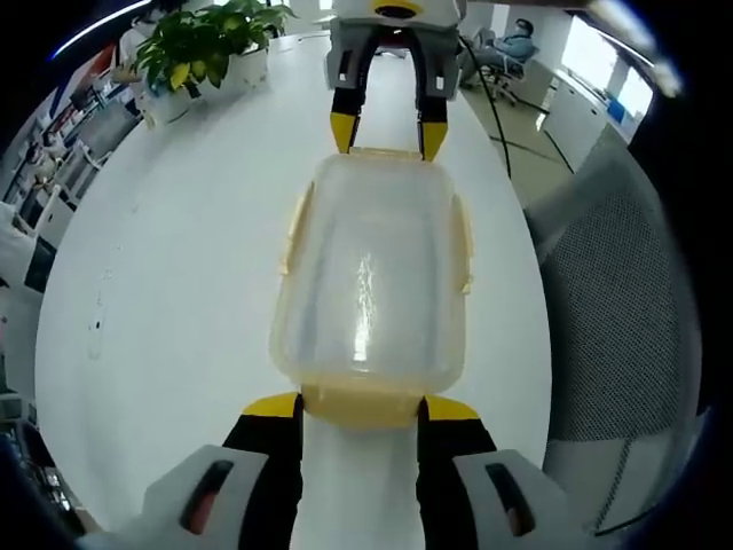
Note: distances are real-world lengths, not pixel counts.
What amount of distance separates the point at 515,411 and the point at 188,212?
1.454 feet

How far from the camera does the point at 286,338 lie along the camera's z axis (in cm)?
17.8

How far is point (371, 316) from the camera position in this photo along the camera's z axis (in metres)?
0.182

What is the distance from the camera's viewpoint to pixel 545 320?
199mm

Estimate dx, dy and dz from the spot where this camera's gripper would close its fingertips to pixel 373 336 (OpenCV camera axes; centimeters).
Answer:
(1.1, -1.2, 5.1)

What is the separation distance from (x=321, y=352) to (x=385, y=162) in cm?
16.1

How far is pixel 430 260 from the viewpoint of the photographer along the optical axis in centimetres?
20.7

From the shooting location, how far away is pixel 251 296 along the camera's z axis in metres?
0.211

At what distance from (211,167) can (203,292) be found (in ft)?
0.709

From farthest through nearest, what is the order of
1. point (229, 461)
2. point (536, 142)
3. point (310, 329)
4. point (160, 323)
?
point (536, 142) → point (160, 323) → point (310, 329) → point (229, 461)

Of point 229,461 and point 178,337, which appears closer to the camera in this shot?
point 229,461

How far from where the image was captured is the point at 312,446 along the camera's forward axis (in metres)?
0.161

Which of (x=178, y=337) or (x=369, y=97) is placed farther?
(x=369, y=97)

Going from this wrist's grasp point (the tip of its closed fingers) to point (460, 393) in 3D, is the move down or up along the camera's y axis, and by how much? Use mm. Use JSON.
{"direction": "down", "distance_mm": 42}

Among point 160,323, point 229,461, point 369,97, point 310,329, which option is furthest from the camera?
point 369,97

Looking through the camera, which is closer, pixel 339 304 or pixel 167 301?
pixel 339 304

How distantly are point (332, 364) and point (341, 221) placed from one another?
12.5cm

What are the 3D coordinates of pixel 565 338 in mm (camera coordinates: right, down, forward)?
(231, 63, 199)

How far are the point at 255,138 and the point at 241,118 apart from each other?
0.385 feet

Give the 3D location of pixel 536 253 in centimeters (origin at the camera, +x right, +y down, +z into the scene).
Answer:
(22.5, -3.8, 25.4)

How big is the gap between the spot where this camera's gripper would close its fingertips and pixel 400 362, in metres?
0.052

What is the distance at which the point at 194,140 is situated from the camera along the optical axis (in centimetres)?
33.9

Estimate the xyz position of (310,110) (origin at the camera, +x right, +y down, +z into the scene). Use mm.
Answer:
(-91, -303, 340)

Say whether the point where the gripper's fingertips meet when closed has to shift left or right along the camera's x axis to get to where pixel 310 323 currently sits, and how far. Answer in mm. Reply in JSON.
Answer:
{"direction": "left", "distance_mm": 37}

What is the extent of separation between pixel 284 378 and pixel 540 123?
134.13 inches

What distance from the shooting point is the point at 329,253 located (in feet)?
0.677

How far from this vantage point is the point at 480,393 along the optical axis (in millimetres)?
176
